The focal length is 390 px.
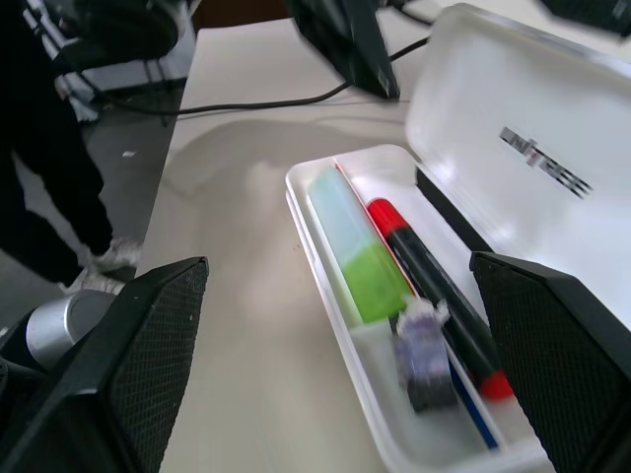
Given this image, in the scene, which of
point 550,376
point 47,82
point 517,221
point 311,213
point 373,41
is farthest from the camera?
point 47,82

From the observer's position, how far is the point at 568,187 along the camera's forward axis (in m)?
0.135

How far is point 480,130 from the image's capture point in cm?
17.5

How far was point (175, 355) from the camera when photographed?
76 millimetres

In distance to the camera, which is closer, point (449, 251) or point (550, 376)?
point (550, 376)

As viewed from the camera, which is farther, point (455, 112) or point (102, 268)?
point (102, 268)

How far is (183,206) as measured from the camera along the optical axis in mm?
236

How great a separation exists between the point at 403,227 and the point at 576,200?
0.235ft

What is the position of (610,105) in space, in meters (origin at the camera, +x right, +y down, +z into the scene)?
(0.091, -0.040, 0.116)

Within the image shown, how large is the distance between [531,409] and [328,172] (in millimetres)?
165

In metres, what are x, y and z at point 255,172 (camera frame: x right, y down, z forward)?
(-0.036, -0.041, 0.253)

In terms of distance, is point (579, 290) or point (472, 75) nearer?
point (579, 290)

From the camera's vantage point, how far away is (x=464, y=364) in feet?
0.463

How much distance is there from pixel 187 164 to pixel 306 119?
94 millimetres

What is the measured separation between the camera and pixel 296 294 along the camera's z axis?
18.2 cm

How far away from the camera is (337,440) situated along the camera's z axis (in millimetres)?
132

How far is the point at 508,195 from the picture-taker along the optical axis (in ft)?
0.539

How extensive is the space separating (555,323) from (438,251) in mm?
121

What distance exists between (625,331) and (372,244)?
0.118 meters

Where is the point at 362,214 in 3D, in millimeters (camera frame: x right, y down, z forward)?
(26, -11, 194)

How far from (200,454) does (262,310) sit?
0.204 ft

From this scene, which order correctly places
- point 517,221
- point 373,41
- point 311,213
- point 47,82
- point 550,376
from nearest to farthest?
point 550,376, point 373,41, point 517,221, point 311,213, point 47,82

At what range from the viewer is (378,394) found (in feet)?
0.463
